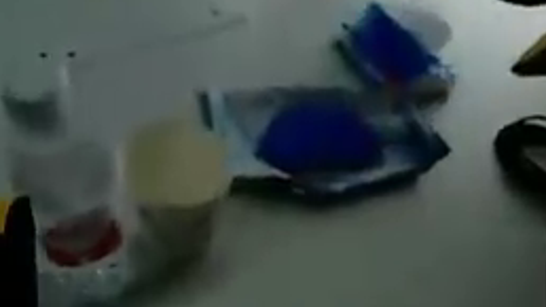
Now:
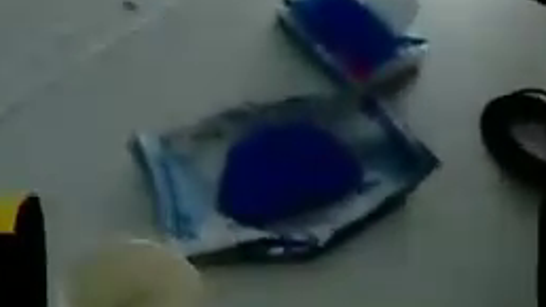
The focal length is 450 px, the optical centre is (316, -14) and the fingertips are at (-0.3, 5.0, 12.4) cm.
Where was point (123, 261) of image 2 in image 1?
[180, 134]
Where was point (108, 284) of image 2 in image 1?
[165, 149]
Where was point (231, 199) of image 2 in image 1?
[269, 149]
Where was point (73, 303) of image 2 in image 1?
[130, 161]
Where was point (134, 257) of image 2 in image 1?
[189, 131]
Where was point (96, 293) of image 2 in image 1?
[153, 155]
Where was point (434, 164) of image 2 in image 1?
[446, 151]
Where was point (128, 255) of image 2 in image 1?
[184, 130]
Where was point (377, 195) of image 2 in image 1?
[392, 169]
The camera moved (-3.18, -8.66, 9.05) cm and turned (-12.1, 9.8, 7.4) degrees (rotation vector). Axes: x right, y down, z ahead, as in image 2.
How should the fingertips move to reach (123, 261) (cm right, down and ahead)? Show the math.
Same point in image 1: (180, 134)
Lens distortion: too large to triangulate
Depth ≈ 19.3 cm
Right of the camera ≈ -10.4 cm
Down from the camera ≈ 14.8 cm
Offset = (right, down, depth) - fingertips = (-10.4, 14.8, 19.3) - (-0.3, 5.0, 12.4) = (-10.1, 9.8, 6.9) cm
Between the fingers? no
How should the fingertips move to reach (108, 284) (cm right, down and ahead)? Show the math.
Same point in image 1: (165, 149)
Lens distortion: too large to triangulate
Depth ≈ 18.3 cm
Right of the camera ≈ -11.2 cm
Down from the camera ≈ 16.0 cm
Offset = (right, down, depth) - fingertips = (-11.2, 16.0, 18.3) - (-0.3, 5.0, 12.4) = (-10.9, 11.0, 5.9) cm
Between the fingers? no
